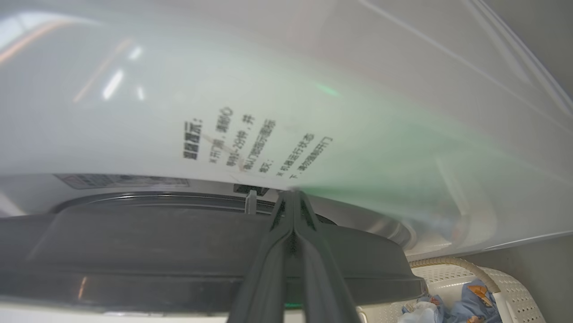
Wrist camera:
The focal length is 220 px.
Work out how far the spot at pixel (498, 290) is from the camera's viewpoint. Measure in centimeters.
The depth is 26.4 cm.
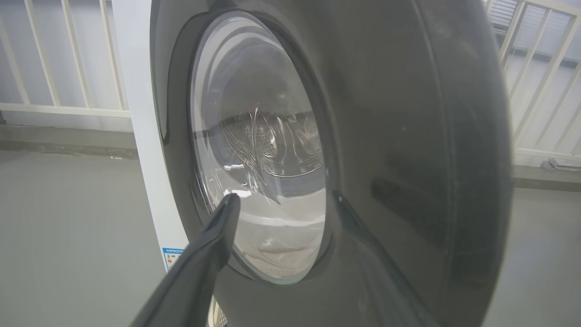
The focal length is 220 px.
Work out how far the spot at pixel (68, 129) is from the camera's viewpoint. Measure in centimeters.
The depth is 119.7 cm.
